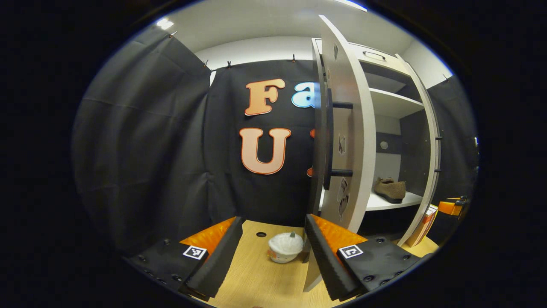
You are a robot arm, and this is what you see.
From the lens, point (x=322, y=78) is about 35.8 centimeters away.
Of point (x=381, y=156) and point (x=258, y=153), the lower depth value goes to point (x=381, y=156).
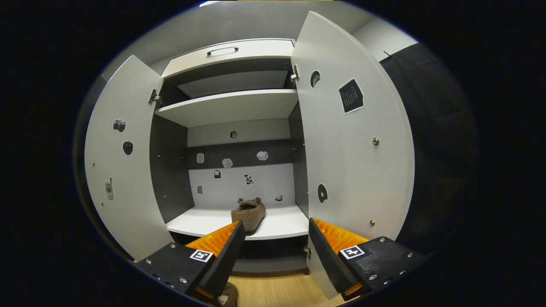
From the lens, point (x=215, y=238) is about 9.7 centimeters away.
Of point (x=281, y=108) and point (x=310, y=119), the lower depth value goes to point (x=310, y=119).
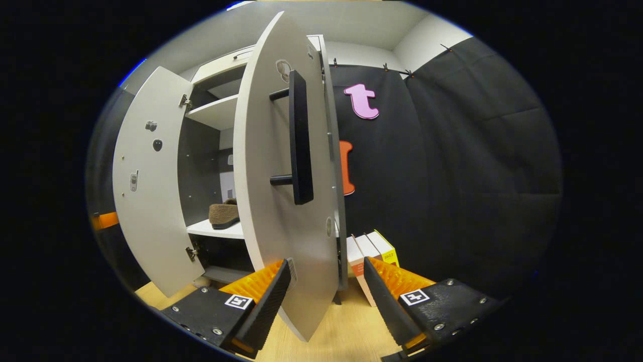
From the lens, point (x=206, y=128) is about 52.9 centimeters away.
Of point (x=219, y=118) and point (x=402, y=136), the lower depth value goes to point (x=219, y=118).
